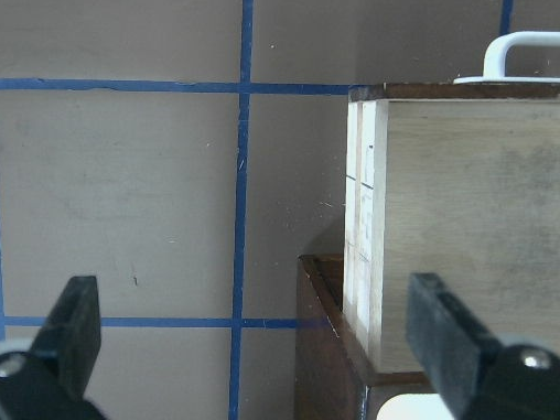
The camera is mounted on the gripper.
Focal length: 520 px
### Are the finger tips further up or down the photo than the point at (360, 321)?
In the photo, the finger tips appear further up.

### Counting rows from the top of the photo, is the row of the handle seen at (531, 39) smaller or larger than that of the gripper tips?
The row number is smaller for the handle seen at (531, 39).

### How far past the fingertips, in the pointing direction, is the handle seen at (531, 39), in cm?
Looks like 21.7 centimetres.

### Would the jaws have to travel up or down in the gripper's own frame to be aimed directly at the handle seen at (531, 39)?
Shift up.

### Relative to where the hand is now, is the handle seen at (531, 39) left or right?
right

